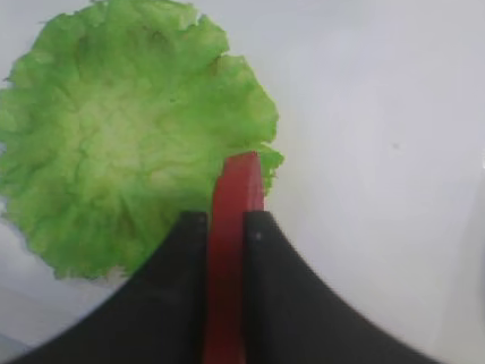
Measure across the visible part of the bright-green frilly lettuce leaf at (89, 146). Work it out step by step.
Actual size: about 10.9 cm
Edges: (7, 199), (233, 56)
Apparent size = sqrt((233 - 7)^2 + (199 - 56)^2) = 267 px
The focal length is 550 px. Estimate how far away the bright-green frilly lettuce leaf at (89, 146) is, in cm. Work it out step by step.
Depth = focal length * actual size / apparent size = 550 * 10.9 / 267 = 22.5 cm
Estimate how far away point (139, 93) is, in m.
0.230
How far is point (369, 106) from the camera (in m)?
0.246
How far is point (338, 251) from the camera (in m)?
0.238
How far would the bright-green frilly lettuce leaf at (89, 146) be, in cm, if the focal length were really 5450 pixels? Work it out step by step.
Depth = focal length * actual size / apparent size = 5450 * 10.9 / 267 = 222.5 cm
